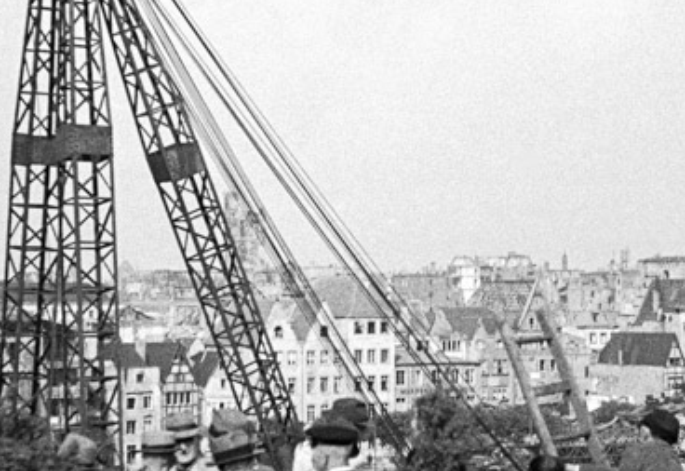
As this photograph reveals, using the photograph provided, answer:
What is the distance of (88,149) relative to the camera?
28.7m

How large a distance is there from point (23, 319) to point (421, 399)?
24.0m

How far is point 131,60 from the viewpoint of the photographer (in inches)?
1191

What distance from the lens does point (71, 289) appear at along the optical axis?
3047cm

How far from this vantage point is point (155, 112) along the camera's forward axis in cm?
3113

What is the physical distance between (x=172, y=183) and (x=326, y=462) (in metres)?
26.0

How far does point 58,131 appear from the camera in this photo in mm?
28775

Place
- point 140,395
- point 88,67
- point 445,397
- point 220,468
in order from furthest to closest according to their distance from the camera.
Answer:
1. point 140,395
2. point 88,67
3. point 445,397
4. point 220,468

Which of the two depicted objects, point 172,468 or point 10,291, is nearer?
point 172,468

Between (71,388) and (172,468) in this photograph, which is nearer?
(172,468)

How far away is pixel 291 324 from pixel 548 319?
215 feet

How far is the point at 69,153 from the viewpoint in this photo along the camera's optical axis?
28528mm

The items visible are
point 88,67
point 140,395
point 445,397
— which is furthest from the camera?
point 140,395

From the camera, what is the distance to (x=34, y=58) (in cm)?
2880

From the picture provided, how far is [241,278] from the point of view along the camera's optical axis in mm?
32819

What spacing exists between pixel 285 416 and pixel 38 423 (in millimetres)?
32754

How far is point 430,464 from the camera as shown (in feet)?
25.9

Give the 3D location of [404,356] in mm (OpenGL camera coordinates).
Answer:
(2986, -5784, -78150)

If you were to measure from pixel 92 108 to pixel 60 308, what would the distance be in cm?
387

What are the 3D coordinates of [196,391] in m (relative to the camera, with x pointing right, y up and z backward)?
(-6.04, -6.46, -67.77)

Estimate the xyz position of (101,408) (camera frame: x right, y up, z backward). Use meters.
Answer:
(-4.71, -3.38, -32.08)

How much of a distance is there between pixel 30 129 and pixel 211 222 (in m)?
4.58
